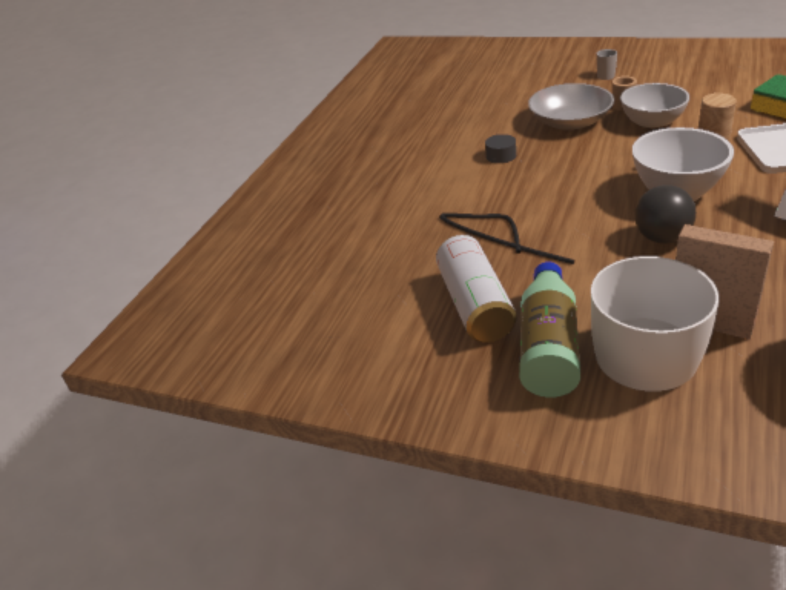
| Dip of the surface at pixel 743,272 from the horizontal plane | 90° |
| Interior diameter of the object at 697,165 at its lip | 4.2 in |
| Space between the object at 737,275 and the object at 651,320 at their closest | 0.2 in |
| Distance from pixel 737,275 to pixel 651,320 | 3.8 in |
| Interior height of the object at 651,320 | 2.8 in |
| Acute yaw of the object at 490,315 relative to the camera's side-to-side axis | 78° |
